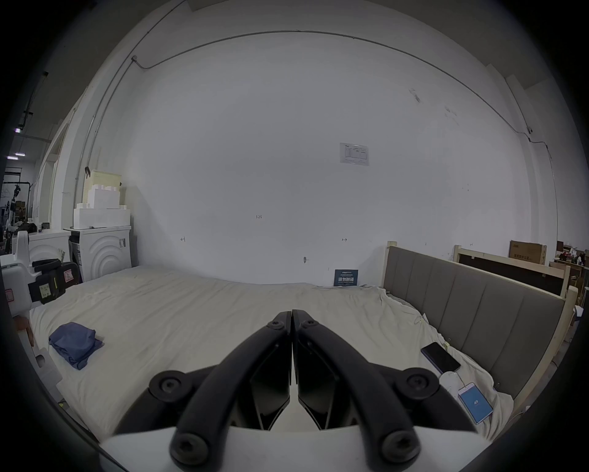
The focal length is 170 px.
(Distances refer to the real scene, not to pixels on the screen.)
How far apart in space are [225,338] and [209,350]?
8.7cm

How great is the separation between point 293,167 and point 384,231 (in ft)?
2.66

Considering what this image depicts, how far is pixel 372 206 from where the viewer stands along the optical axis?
1.18 m

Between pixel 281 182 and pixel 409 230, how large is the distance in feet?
3.44

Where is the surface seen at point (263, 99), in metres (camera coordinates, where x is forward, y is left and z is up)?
(1.128, 0.257, 1.119)

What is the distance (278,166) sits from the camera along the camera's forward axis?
1175 mm

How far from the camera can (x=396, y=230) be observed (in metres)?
1.19

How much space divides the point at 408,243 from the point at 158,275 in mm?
1930

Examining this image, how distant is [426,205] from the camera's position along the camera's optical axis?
1.17 meters

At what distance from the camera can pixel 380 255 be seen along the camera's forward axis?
3.957 feet

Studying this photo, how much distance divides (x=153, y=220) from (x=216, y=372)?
171.3 centimetres

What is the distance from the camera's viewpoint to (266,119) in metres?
1.15

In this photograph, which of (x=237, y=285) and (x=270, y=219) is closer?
(x=237, y=285)

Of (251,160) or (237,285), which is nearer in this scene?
(237,285)

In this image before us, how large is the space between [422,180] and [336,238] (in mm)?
903

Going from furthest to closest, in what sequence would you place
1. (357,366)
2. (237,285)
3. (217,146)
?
(217,146) → (237,285) → (357,366)

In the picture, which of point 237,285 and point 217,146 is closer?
point 237,285

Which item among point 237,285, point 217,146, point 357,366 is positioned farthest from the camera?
point 217,146

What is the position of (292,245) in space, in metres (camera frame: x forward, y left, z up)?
(1.214, 0.016, -0.059)

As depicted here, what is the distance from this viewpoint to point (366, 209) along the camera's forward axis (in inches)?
46.71

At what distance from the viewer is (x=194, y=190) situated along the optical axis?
119.7cm

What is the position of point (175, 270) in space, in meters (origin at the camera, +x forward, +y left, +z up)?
(1.201, 0.974, -0.279)

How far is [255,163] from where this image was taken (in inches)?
46.28
